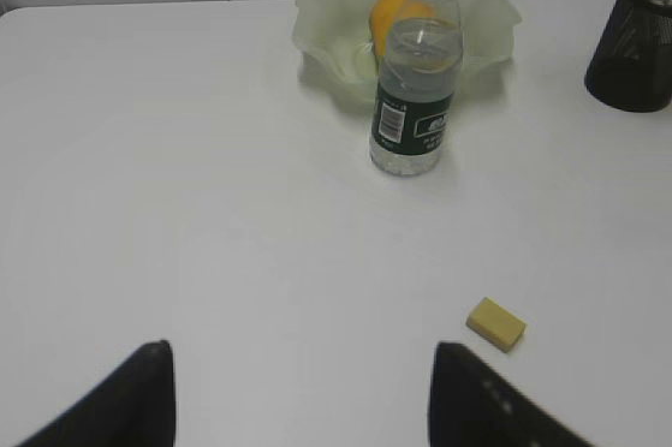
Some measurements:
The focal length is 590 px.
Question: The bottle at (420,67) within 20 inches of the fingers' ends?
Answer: Yes

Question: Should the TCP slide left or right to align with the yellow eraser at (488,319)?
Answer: Right

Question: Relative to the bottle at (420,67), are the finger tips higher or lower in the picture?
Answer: Lower

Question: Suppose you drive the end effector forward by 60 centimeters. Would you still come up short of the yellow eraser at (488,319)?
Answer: No

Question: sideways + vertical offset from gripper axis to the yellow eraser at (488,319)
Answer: Right 4.9 inches, down 4.6 inches

